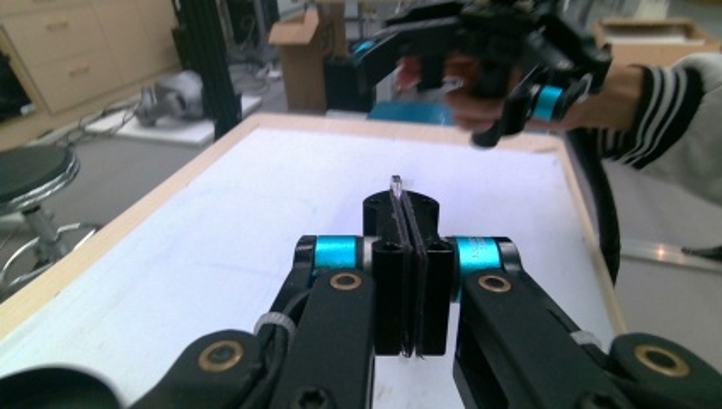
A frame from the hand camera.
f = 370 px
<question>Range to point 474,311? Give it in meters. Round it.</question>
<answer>Roughly 0.07 meters.</answer>
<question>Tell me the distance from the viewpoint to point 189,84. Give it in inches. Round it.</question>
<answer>I'd estimate 85 inches.</answer>
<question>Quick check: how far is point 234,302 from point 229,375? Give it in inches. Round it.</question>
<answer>Roughly 13 inches.</answer>
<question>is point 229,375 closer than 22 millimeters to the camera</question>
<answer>no</answer>
